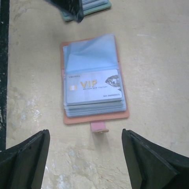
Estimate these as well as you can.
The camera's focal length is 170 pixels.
need to line the fingers up with the holder at pixel (93, 78), which way, left or right?
A) left
B) right
Answer:
B) right
In the approach direction, what's the distance between the fingertips and the holder at pixel (93, 78)?
A) 4 centimetres
B) 7 centimetres
C) 13 centimetres
D) 2 centimetres
Answer:
C) 13 centimetres
